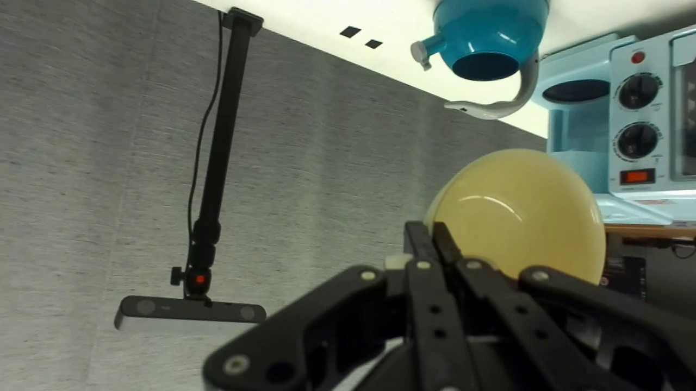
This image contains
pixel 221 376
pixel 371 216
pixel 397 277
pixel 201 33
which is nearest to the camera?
pixel 221 376

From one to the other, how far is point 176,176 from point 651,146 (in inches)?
29.65

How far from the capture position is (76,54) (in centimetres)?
69.8

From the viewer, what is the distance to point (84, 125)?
0.706m

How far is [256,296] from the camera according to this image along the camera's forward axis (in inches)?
35.17

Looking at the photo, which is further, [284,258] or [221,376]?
[284,258]

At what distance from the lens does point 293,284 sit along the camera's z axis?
93.9 centimetres

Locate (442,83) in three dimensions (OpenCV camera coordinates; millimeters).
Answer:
(156, -189, 666)

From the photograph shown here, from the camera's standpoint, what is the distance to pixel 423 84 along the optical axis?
682 millimetres

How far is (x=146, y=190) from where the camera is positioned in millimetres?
759

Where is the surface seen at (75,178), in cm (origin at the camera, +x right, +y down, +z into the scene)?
(-48.1, -3.2, 70.3)

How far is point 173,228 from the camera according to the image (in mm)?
783

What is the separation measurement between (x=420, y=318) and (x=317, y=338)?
0.085ft

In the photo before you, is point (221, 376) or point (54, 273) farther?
point (54, 273)

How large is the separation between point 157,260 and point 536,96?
2.371ft

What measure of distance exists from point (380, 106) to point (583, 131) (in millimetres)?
589

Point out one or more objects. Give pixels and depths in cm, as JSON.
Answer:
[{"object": "bowl", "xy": [524, 212], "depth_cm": 18.5}]

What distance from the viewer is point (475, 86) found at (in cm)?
66.0
